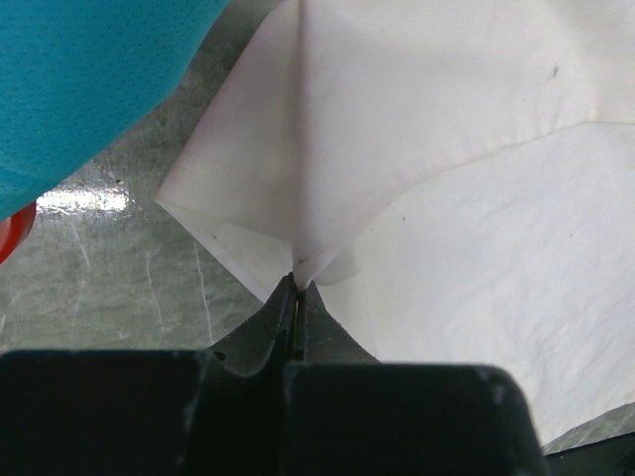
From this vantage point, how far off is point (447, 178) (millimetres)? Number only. 211
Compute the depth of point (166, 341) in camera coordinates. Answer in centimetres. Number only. 19.9
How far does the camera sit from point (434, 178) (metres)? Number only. 0.208
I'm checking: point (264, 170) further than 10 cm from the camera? Yes.
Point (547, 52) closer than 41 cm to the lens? Yes.
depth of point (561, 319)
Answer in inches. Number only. 11.5
